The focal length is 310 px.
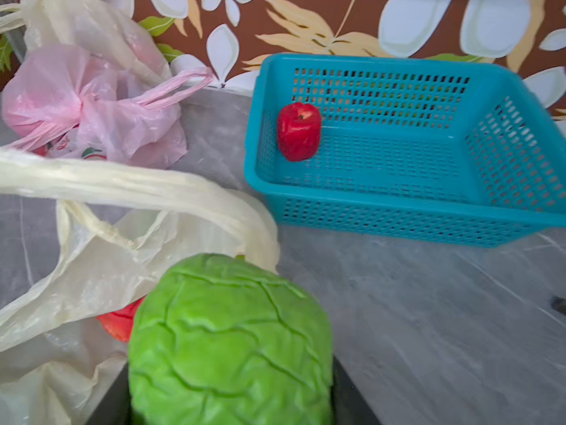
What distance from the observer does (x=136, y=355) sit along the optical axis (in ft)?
0.246

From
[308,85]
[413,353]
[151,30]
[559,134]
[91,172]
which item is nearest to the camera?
[91,172]

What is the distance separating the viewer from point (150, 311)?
0.260 feet

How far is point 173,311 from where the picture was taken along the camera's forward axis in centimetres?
7.7

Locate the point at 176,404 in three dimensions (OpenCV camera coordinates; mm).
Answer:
(-24, 39, 68)

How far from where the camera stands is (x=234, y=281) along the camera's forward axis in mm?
85

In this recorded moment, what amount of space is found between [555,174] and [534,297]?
13.0 cm

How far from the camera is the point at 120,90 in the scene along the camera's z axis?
0.438 m

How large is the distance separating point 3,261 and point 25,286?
5.2 centimetres

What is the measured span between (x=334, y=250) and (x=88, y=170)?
33.5 centimetres

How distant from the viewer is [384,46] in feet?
1.722

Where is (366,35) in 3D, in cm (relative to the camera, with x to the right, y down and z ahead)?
(12.8, -26.2, 51.7)

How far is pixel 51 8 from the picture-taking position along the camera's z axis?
43.1 centimetres

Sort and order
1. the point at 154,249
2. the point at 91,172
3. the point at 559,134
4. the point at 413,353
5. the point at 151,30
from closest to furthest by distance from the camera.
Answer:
the point at 91,172 < the point at 154,249 < the point at 413,353 < the point at 559,134 < the point at 151,30

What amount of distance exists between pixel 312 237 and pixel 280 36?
33.4cm

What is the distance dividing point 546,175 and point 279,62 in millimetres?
349

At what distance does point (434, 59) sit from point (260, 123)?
0.316 m

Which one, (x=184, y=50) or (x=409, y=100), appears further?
(x=184, y=50)

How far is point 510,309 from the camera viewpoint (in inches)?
15.99

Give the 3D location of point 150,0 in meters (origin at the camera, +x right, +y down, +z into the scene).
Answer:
(-0.239, -0.359, 0.518)

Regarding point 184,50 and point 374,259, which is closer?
point 374,259

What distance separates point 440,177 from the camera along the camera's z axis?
0.508 m

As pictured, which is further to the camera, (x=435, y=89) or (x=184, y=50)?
(x=184, y=50)
